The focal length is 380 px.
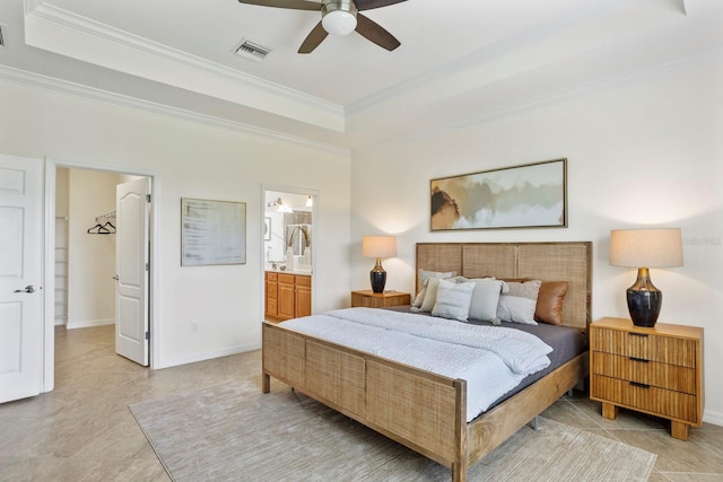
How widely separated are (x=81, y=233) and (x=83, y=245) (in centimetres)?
20

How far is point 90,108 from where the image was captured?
3.54m

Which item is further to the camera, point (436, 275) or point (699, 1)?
point (436, 275)

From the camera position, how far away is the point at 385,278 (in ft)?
16.0

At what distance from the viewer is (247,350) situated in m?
4.65

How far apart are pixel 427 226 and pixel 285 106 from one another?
213 centimetres

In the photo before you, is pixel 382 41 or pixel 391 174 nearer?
pixel 382 41

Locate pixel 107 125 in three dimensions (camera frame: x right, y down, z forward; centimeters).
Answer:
(-240, -109, 364)

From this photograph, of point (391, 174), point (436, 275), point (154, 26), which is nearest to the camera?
point (154, 26)

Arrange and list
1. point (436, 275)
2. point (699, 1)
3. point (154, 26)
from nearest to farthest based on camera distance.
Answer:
point (699, 1) → point (154, 26) → point (436, 275)

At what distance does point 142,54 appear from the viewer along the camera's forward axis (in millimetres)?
3201

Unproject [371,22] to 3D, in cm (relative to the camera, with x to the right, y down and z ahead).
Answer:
(6, -135, 236)

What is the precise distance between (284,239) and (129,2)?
4802mm

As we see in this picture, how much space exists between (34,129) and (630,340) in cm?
500

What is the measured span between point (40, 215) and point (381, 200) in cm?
360

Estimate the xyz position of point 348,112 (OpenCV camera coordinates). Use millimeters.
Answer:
(-156, -1549, 4617)

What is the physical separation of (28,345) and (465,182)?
4.32m

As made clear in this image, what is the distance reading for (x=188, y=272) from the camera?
416 centimetres

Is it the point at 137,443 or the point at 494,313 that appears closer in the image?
the point at 137,443

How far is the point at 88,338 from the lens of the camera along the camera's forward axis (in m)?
5.26

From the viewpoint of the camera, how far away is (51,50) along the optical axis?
2805 millimetres

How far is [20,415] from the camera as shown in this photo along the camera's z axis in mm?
2832

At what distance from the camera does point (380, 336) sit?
8.73 feet
